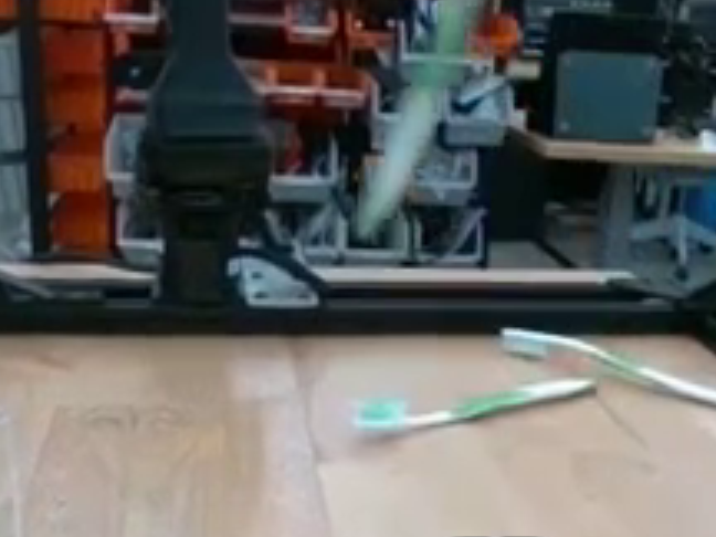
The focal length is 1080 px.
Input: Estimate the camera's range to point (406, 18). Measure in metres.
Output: The camera is separated from point (406, 18) by 2.374 metres.
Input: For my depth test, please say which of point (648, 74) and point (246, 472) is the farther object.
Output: Between point (648, 74) and point (246, 472), the more distant from the lens is point (648, 74).
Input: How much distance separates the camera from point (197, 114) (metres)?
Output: From where the picture was taken, point (197, 114) is about 0.705 metres away.
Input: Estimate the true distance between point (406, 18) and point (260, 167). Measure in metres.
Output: Going straight from point (406, 18) to point (260, 167) covers 1.723 metres.
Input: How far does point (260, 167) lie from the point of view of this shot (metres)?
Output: The estimated depth of point (260, 167) from the camera is 0.724 metres.
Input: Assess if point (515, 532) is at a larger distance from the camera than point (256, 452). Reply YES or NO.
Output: NO.
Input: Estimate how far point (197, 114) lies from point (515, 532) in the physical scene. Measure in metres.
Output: Straight-line distance, point (515, 532) to point (197, 114): 0.357 metres.
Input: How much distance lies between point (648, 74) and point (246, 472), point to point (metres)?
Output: Point (246, 472) lies at a distance from point (648, 74) of about 2.049 metres.
